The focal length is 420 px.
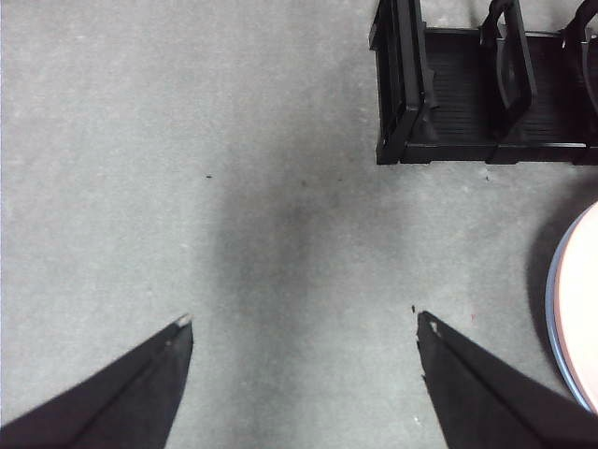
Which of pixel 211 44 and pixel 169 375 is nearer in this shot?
pixel 169 375

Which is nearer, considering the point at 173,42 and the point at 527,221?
the point at 527,221

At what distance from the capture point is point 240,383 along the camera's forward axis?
11.31 inches

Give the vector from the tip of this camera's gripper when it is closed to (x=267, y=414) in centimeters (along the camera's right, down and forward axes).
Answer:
(-2.6, 9.6, 16.0)

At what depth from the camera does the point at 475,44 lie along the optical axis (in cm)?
36.3

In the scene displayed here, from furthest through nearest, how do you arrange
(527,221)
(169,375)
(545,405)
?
(527,221), (169,375), (545,405)

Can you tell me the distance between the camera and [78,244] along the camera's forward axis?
0.31 meters

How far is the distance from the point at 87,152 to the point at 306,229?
0.587ft

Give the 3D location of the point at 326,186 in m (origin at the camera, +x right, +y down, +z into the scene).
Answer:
(0.016, -0.030, 0.331)

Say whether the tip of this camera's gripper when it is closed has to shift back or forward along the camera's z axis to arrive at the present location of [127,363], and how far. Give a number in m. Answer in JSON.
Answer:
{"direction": "back", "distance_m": 0.029}

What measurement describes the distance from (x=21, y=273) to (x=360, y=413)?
0.25 m

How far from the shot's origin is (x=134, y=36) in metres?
0.36

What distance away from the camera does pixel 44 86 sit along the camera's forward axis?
13.45 inches

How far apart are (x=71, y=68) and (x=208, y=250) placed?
0.631 ft

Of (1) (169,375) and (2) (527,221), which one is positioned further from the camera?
(2) (527,221)

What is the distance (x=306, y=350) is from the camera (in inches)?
11.64

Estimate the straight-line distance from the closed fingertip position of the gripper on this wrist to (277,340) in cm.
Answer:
18.2

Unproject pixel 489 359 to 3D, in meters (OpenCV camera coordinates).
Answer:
(0.040, 0.029, 0.093)

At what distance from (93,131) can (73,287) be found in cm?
12.2

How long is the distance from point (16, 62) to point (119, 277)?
204 millimetres

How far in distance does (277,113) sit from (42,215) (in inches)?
7.56

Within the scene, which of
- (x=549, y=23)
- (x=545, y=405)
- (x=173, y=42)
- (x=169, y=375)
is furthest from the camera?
(x=549, y=23)

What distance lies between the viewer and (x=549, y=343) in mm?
309

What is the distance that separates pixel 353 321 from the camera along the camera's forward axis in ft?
0.99

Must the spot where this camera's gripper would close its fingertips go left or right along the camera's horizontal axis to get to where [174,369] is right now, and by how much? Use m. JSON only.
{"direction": "left", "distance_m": 0.034}

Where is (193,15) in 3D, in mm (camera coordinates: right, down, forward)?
(-97, -182, 370)

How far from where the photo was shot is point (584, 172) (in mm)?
347
